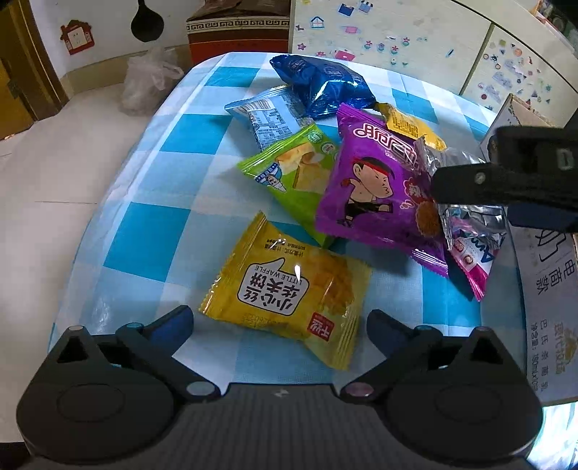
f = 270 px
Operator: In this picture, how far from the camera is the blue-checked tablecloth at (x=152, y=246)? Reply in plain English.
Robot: It's about 16.7 centimetres away.
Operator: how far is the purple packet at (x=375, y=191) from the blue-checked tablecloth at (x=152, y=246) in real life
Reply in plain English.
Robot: It's about 14.4 centimetres.
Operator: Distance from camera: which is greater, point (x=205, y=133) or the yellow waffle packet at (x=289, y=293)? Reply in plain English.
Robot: I think point (x=205, y=133).
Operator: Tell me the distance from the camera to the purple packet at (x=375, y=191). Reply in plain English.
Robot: Depth: 13.7 centimetres.
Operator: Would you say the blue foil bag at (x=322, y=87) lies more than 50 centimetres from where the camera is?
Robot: No.
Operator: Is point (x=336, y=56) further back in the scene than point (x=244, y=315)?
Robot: Yes.
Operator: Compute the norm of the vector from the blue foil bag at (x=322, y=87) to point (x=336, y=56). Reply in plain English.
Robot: About 16.8 centimetres.
